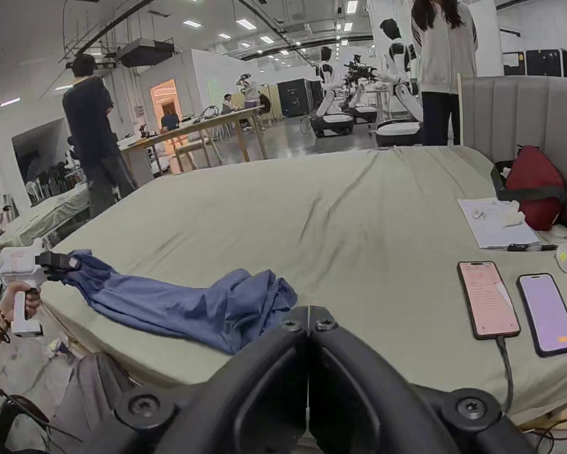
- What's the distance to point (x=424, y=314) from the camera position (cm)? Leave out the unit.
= 29.6
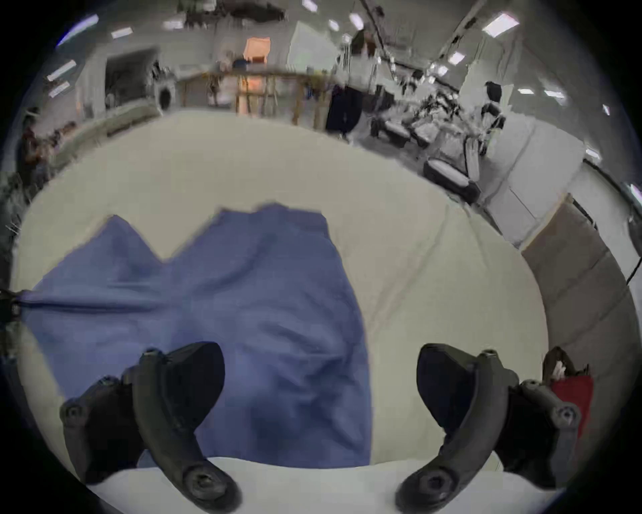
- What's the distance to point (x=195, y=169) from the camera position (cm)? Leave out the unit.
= 28.4
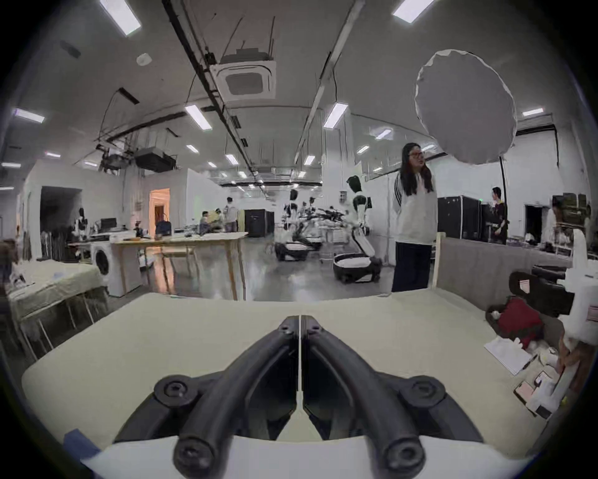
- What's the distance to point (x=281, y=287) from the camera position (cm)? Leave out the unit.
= 235.6
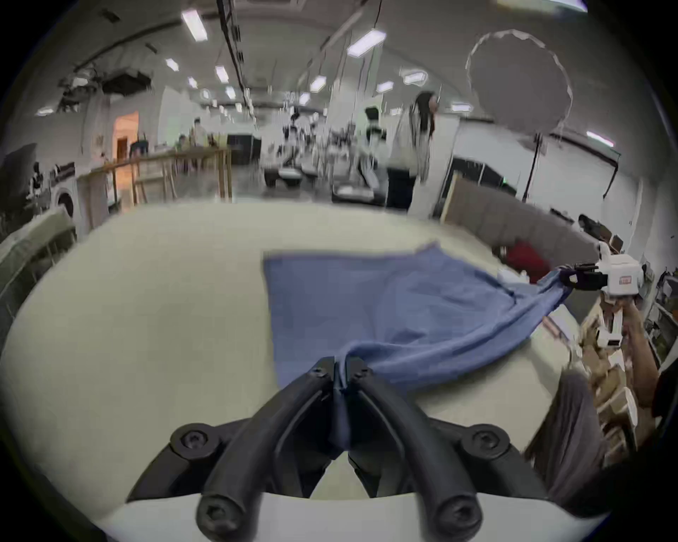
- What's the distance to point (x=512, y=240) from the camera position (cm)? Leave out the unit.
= 78.8
